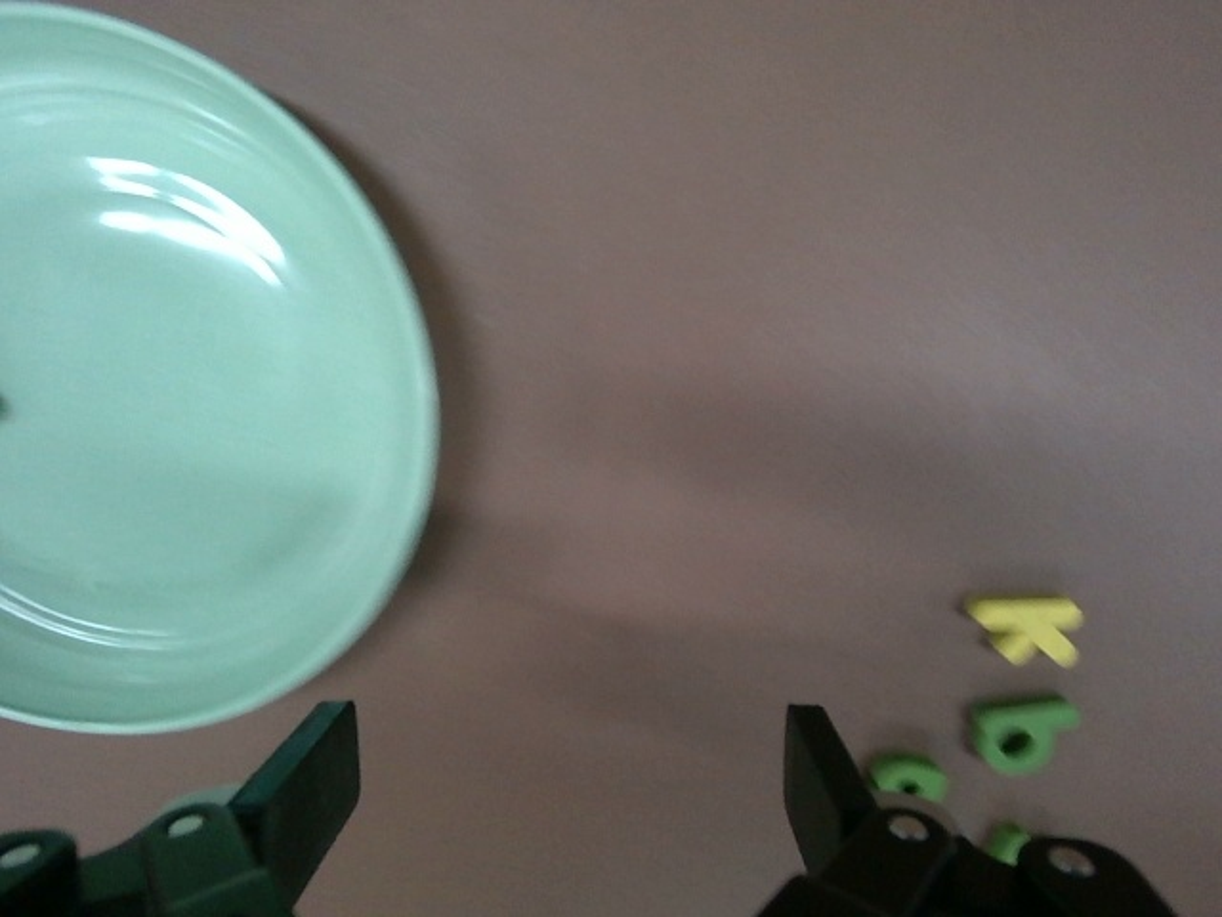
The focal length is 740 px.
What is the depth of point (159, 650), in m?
0.23
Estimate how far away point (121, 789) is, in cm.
25.3
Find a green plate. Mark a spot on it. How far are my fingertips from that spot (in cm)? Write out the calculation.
Where the fingertips would meet: at (570, 746), depth: about 16.4 cm
Green plate: at (289, 572), depth: about 23.1 cm
Forward = object depth - fingertip depth = 23.1 - 16.4 = 6.7 cm
Right of the fingertips: about -9.2 cm
Down from the fingertips: about -2.9 cm
Distance = sqrt(forward^2 + right^2 + down^2) = sqrt(6.7^2 + (-9.2)^2 + (-2.9)^2) = 11.7 cm
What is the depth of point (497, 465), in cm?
23.3
